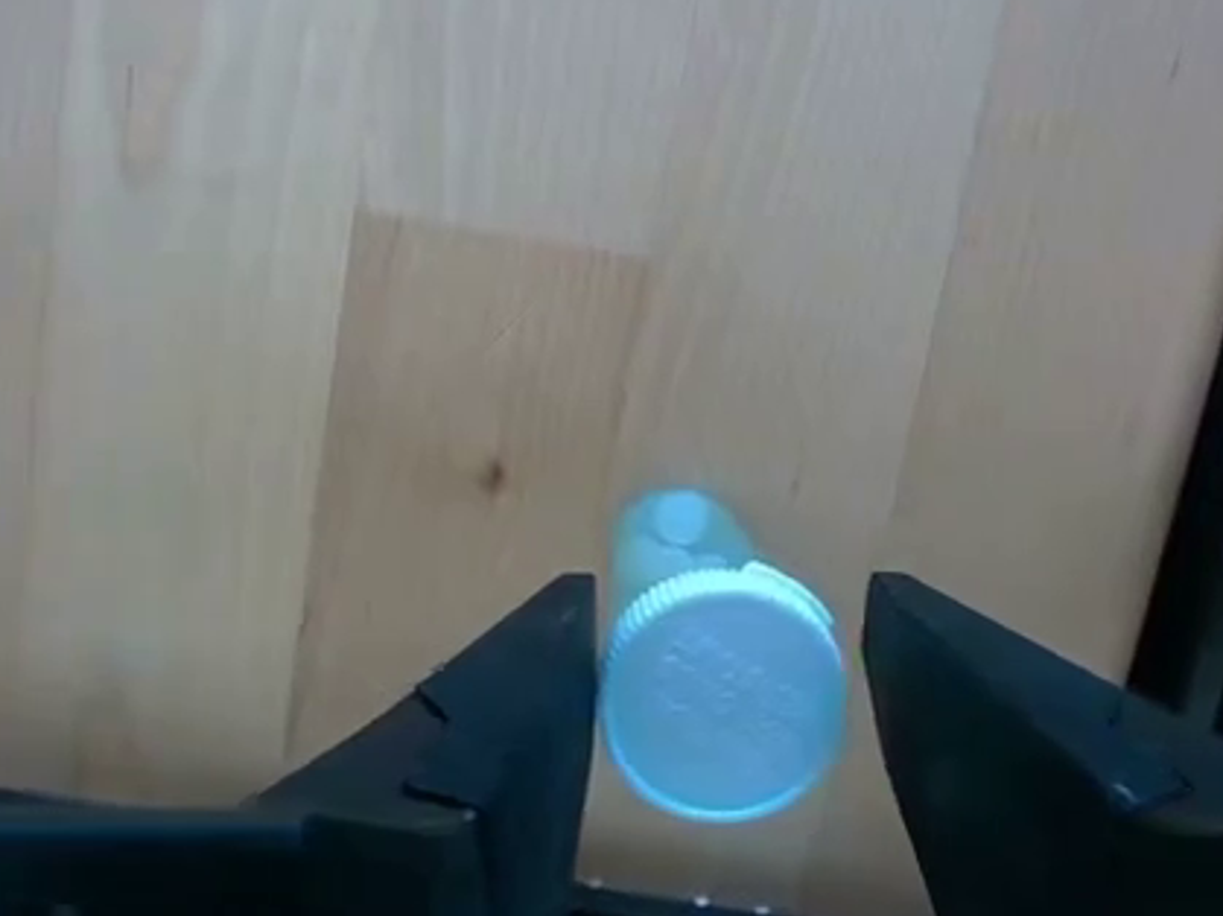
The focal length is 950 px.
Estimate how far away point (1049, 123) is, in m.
0.152
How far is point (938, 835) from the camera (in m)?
0.082
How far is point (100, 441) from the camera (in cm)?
15.6
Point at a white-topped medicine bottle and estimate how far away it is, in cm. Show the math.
Location: (716, 689)
Edge pixels: (605, 656), (842, 656)
Span in the image = 842 − 605 = 237 px
Physical span ≈ 2.5 cm
Distance = focal length × physical span / span in the image = 950 × 2.5 / 237 = 10.0 cm
